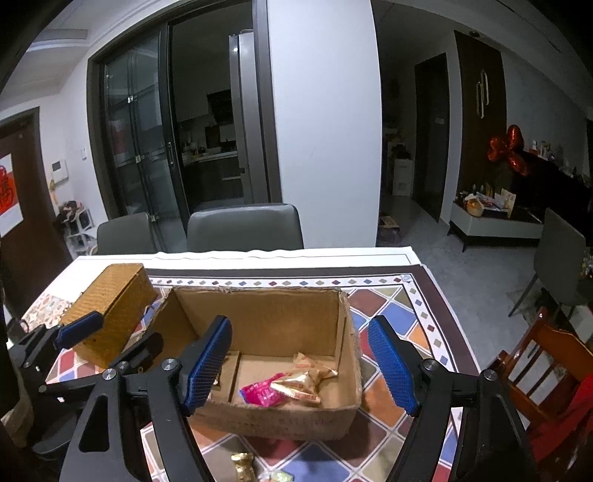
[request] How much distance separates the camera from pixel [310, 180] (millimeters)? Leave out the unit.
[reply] 1275
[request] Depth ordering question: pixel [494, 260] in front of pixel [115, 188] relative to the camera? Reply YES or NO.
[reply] NO.
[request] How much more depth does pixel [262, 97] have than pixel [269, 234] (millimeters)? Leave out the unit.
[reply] 356
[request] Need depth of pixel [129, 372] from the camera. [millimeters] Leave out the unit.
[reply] 88
